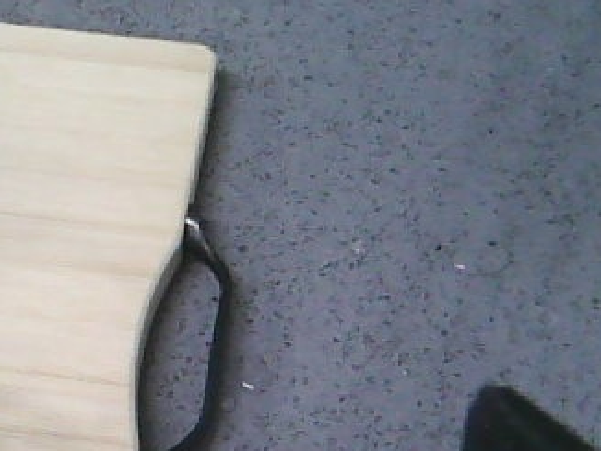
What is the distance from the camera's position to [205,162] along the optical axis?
36.2 cm

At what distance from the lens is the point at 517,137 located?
0.383 meters

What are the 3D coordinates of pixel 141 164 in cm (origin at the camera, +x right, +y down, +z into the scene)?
(-6.0, -2.3, 33.5)

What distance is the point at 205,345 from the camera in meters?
0.313

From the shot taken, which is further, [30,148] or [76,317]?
[30,148]

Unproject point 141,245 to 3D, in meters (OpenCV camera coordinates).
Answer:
(-0.056, 0.007, 0.314)

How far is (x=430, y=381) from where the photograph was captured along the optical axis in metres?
0.314

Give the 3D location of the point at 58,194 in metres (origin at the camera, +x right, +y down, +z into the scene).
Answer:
(-0.089, -0.011, 0.324)

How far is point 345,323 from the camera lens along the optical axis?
0.324 metres

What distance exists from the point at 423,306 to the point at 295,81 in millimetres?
119

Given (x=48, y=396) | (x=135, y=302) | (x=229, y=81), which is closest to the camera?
(x=48, y=396)

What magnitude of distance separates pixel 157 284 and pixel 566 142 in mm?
182

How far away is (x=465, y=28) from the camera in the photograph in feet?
1.375

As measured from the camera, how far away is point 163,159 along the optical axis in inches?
13.30

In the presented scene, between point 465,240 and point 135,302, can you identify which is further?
point 465,240

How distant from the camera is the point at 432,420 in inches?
12.03

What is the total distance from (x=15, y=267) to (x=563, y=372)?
191mm

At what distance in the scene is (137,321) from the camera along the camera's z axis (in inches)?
11.68

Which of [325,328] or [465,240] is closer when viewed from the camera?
[325,328]

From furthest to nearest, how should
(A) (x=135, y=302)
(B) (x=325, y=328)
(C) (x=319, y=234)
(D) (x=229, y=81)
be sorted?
1. (D) (x=229, y=81)
2. (C) (x=319, y=234)
3. (B) (x=325, y=328)
4. (A) (x=135, y=302)

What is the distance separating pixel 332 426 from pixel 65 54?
0.608 feet

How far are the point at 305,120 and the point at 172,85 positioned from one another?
0.058 meters

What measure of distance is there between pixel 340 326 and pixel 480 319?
50 mm
